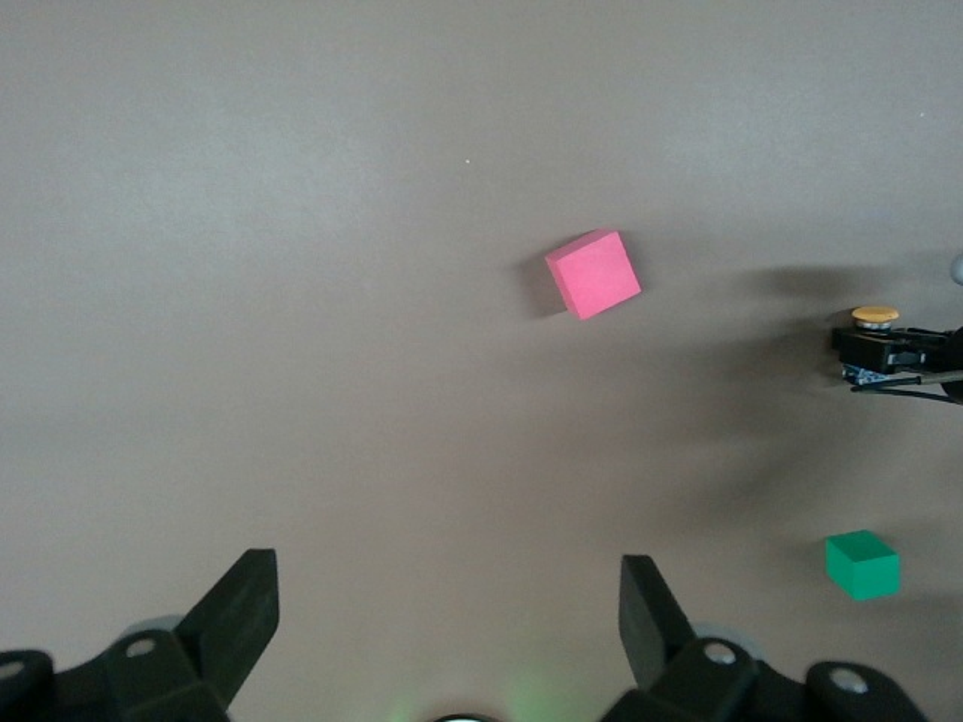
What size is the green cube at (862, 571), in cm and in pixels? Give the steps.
Actual size ≈ 7.3 cm
Edge pixels: (862, 531), (862, 599)
Size in pixels = 599 - 531 = 68 px
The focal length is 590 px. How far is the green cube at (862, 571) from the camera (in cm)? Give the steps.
Depth = focal length * actual size / size in pixels = 590 * 7.3 / 68 = 63.3 cm
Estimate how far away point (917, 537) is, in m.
0.669
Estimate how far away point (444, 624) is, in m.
0.665
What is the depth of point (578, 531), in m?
0.643
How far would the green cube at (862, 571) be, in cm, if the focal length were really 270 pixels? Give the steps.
Depth = focal length * actual size / size in pixels = 270 * 7.3 / 68 = 29.0 cm
